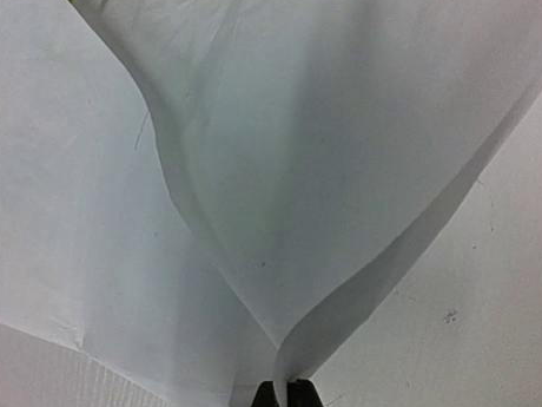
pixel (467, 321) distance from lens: 16.5 centimeters.
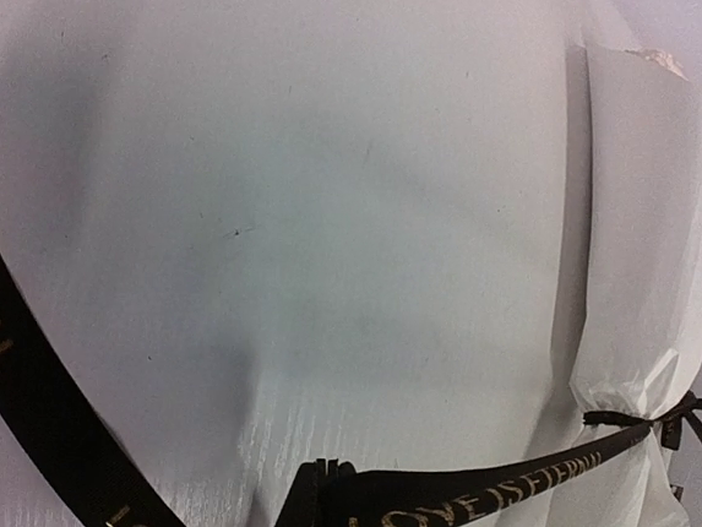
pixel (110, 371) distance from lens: 10.4 centimeters.
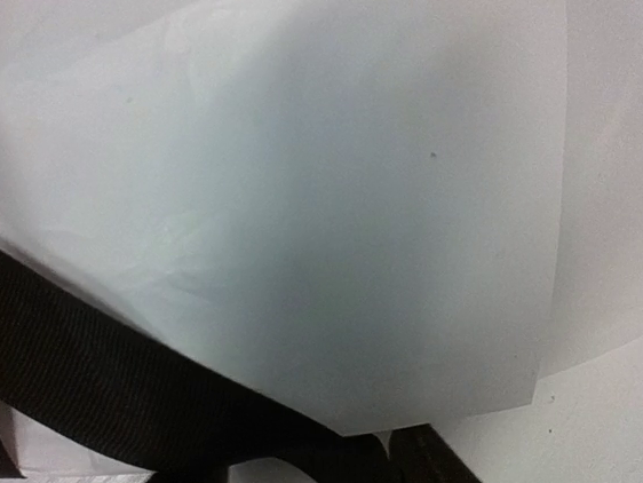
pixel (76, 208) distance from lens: 9.8 centimeters.
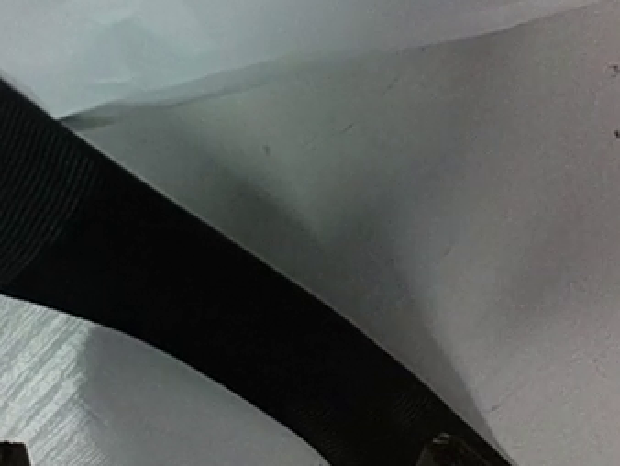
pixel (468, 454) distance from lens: 9.2 centimeters.
